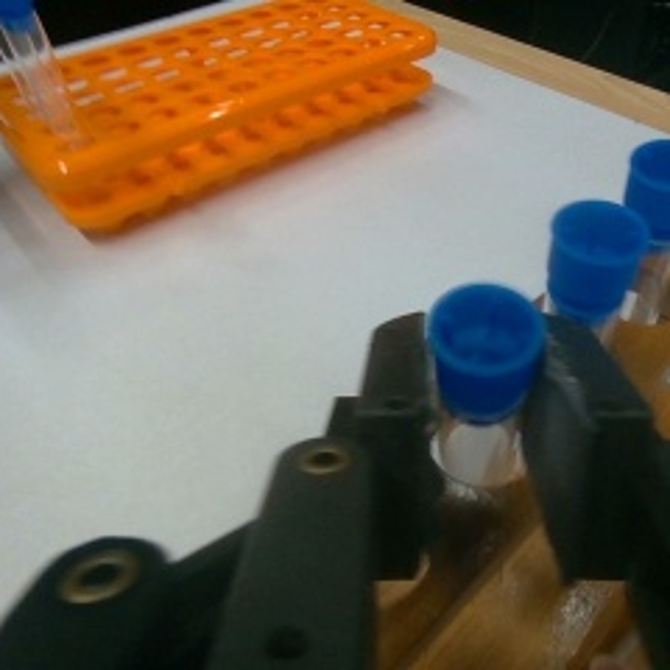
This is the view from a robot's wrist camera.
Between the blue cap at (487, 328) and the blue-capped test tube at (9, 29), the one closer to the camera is the blue cap.
